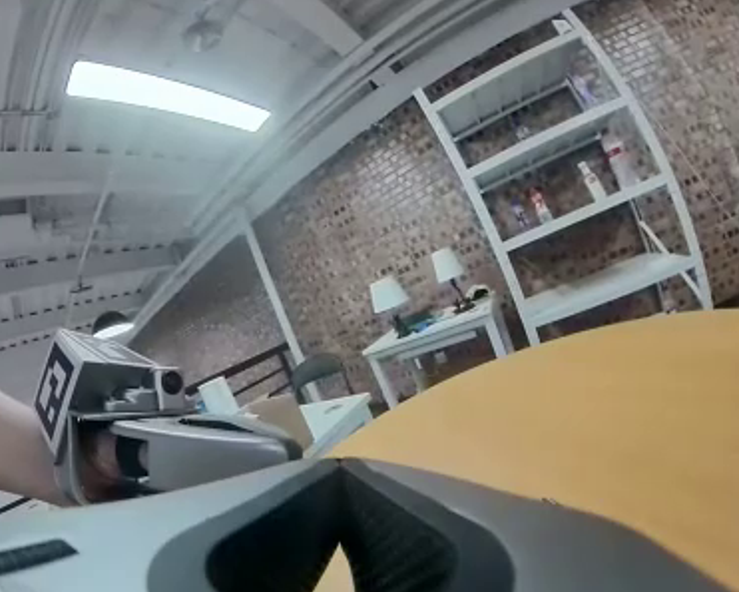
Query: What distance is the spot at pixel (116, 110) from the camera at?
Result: 1.43 m
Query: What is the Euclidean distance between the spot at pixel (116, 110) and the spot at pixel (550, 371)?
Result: 2.64 m
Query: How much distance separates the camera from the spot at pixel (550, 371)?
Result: 0.58 m
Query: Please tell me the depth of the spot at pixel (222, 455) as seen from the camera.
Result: 0.12 m
